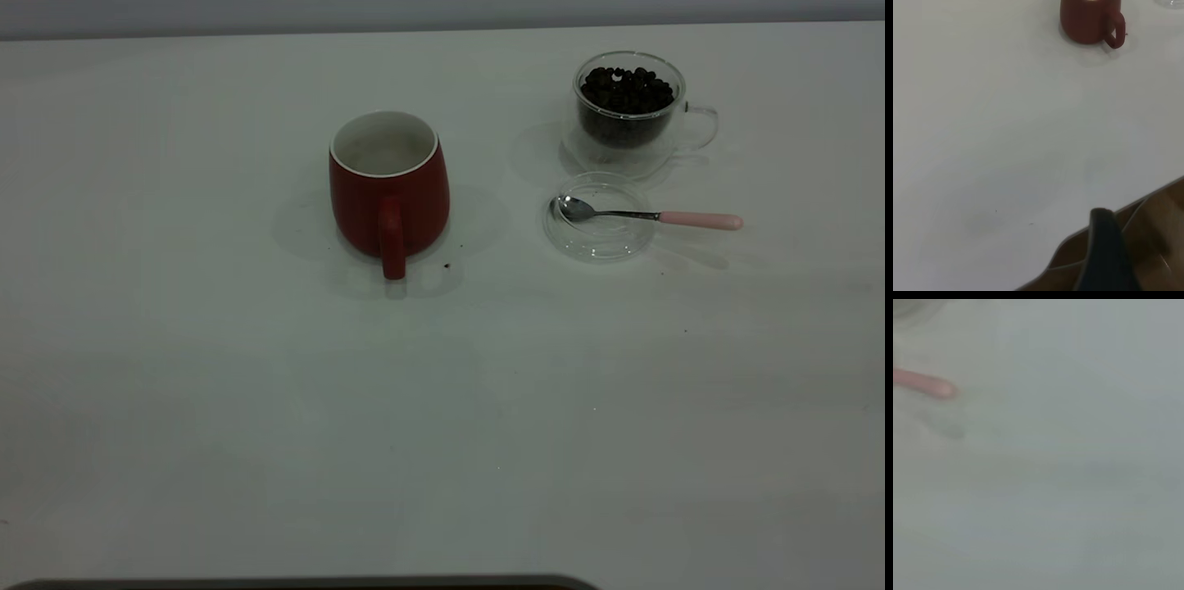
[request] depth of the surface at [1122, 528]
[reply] 0.511 meters.
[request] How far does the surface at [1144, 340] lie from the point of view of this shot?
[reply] 0.590 meters.
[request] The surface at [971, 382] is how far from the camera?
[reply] 0.566 meters.
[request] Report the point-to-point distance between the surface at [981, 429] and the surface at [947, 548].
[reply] 0.087 meters.
